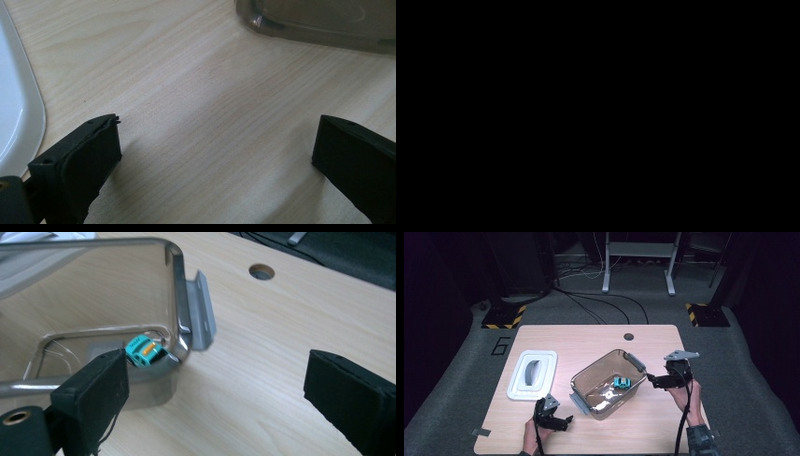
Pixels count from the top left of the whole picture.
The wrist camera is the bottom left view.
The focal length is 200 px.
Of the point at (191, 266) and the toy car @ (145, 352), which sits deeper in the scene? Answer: The point at (191, 266).
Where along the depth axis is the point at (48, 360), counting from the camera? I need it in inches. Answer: 11 inches.
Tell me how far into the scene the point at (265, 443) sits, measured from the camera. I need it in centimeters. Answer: 23 centimeters.
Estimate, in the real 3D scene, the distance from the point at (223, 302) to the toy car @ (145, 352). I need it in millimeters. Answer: 168 millimeters.
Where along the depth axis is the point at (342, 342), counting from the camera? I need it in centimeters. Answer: 31 centimeters.
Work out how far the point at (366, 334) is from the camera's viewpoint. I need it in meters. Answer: 0.32 meters.
